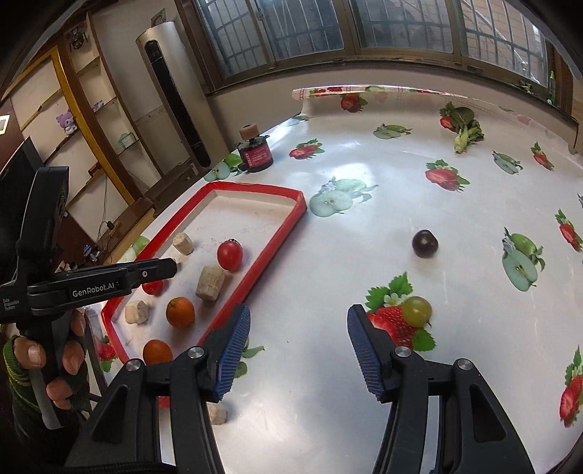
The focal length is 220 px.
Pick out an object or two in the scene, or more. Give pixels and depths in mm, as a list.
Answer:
- dark plum [424,243]: 199 mm
- fruit-print tablecloth [364,218]: 267 mm
- green grape [416,311]: 162 mm

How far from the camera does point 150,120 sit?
150.3 centimetres

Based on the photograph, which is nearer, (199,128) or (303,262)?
(303,262)

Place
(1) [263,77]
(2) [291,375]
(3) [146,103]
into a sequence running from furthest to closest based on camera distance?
(3) [146,103] → (1) [263,77] → (2) [291,375]

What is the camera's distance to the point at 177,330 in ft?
0.736

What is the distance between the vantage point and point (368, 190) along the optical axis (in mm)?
298

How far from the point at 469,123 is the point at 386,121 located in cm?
20.6

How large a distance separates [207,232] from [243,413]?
0.841 feet

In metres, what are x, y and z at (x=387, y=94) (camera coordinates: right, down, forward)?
(0.228, -0.394, 0.431)

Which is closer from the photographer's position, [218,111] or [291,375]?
[291,375]

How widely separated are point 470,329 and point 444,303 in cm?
3.8

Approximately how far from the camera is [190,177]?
141.4cm

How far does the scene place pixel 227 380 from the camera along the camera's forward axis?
0.073 meters

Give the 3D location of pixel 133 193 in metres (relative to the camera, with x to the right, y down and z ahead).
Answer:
(-1.505, -0.526, 1.603)

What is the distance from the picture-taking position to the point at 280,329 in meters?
0.204

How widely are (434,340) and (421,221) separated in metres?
0.144

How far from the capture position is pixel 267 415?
0.500 ft

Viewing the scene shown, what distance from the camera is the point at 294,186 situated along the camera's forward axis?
34.8 cm
